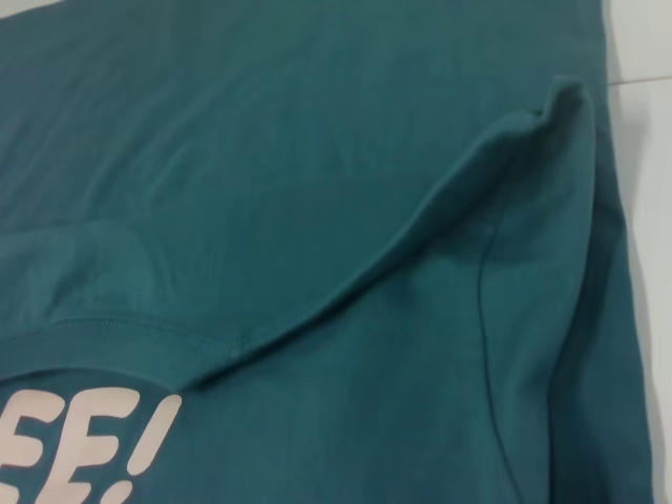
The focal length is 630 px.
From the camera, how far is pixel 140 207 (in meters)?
0.356

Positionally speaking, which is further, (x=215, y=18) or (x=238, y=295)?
(x=215, y=18)

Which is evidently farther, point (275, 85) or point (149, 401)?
point (275, 85)

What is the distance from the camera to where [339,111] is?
34.7 centimetres

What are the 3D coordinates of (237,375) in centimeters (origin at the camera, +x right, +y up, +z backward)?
(-4.4, -5.1, -27.0)

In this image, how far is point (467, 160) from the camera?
0.832 feet

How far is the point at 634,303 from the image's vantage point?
236 mm

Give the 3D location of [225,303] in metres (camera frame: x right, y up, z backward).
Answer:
(-0.054, -0.023, -0.295)

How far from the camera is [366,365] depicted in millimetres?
250

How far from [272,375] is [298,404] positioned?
0.064 ft

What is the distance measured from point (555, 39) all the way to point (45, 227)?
0.984 feet

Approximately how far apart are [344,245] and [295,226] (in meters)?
0.031

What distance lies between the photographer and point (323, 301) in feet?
0.868

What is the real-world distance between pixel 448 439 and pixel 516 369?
0.114ft

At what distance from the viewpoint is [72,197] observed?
1.253 feet

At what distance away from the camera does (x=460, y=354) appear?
23.8cm

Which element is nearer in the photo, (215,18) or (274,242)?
(274,242)

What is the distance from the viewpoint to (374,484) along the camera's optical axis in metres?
0.220

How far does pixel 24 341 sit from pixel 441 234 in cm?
21.6

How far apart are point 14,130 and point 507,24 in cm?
33.8

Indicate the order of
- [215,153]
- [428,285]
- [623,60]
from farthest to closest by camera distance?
[215,153], [623,60], [428,285]

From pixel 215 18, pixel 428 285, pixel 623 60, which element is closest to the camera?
pixel 428 285

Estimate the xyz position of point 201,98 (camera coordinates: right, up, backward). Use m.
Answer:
(-0.088, 0.098, -0.398)
